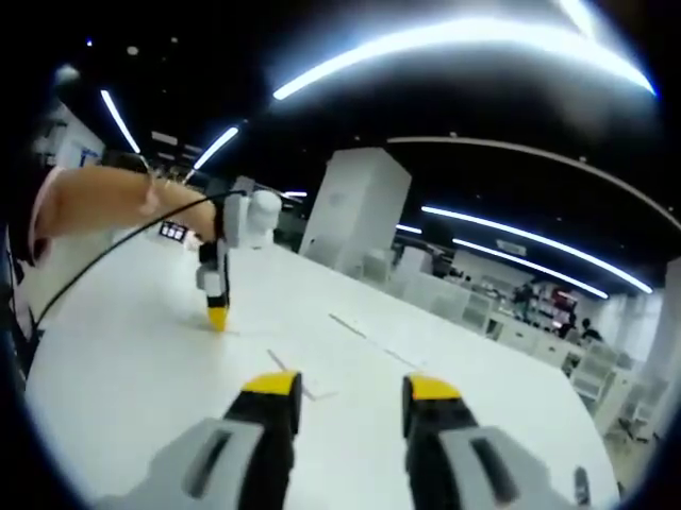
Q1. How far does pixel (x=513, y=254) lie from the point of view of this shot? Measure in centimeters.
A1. Around 371.2 cm.

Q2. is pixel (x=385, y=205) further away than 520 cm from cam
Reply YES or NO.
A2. NO

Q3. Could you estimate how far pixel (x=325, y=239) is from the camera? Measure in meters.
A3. About 3.364 m.

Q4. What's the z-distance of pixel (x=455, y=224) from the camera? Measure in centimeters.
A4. I'd estimate 440.9 cm.

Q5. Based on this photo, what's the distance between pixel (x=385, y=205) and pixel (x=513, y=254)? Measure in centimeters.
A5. Straight line: 291.8 cm.

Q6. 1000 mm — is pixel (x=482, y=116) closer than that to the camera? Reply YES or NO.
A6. NO

